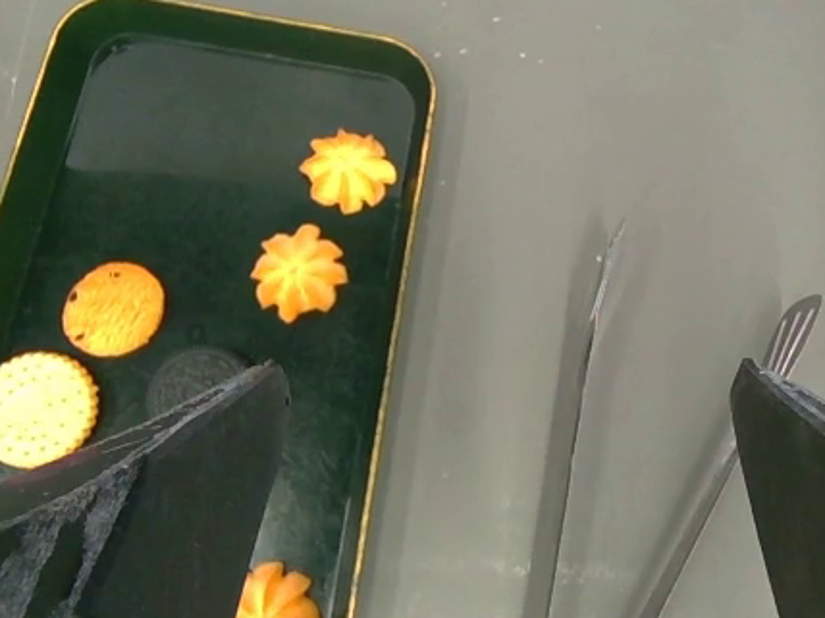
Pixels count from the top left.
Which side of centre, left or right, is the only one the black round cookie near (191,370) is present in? left
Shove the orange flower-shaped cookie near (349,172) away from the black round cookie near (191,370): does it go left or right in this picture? right
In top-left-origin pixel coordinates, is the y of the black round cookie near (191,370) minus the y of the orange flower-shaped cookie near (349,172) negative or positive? positive
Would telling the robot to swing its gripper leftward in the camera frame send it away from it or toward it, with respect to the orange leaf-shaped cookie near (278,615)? toward it
